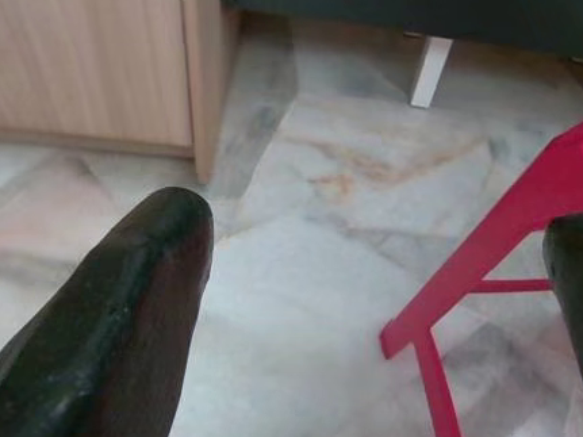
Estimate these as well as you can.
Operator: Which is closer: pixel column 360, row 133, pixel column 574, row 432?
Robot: Pixel column 574, row 432.
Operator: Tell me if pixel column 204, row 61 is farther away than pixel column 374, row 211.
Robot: No.
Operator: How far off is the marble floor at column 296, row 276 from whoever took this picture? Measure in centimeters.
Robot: Around 77.9 centimeters.
